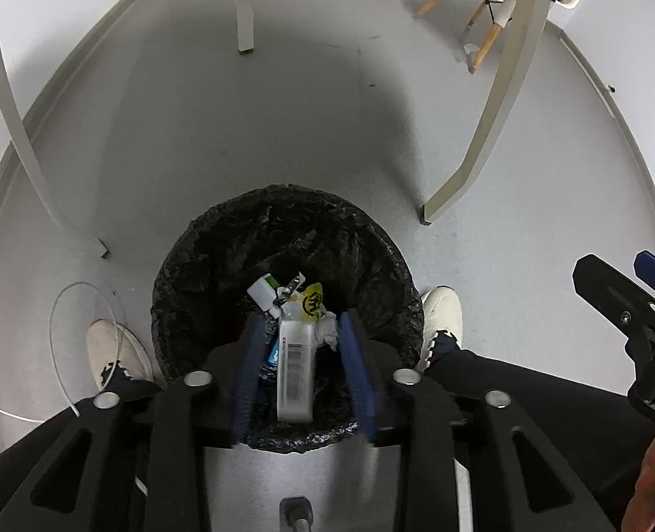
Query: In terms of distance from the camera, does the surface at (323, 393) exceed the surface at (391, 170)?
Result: no
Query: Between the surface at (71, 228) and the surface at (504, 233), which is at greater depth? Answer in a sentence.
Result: The surface at (504, 233) is further away.
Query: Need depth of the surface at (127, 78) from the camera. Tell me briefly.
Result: Roughly 599 mm.
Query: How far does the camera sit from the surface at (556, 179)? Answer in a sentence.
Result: The depth is 784 mm.
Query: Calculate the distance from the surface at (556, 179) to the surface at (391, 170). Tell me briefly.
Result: Estimated: 648 mm.
